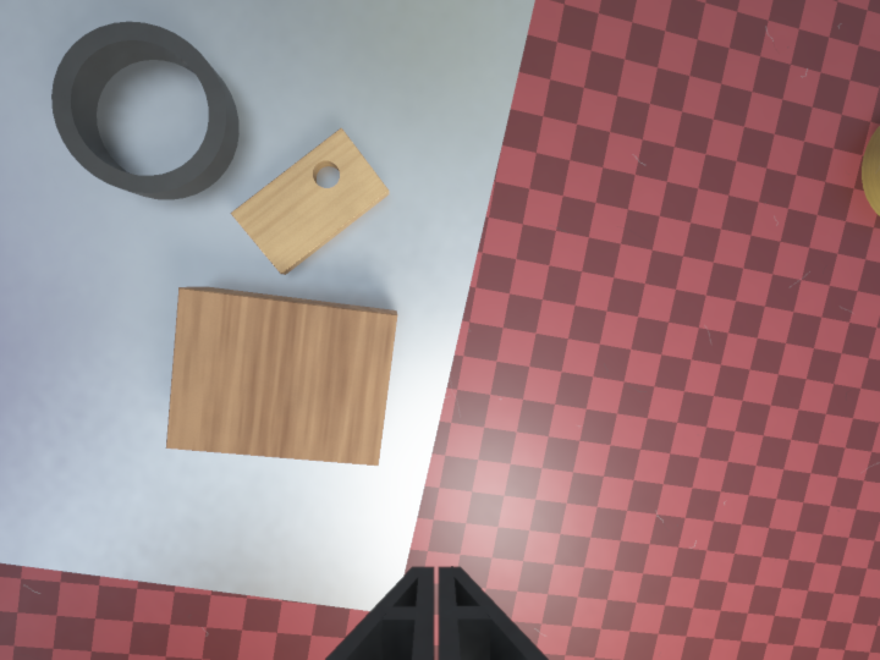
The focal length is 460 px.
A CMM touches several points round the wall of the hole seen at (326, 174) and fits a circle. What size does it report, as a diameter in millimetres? 17 millimeters.
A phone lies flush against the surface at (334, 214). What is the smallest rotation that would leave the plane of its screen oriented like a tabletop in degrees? 0 degrees.
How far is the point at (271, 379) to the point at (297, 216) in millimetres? 104 millimeters.
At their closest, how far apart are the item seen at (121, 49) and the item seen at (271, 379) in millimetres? 58 millimeters.
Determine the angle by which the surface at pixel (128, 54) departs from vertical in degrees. 0 degrees.
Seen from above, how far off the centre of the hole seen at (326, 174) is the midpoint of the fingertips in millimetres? 135 millimeters.
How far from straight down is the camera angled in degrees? 9 degrees.
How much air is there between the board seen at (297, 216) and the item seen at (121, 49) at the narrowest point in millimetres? 25 millimeters.
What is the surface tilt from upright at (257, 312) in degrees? 90 degrees.
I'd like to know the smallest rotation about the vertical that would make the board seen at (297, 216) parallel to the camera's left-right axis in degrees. 38 degrees.
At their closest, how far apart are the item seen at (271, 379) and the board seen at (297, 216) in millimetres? 15 millimeters.
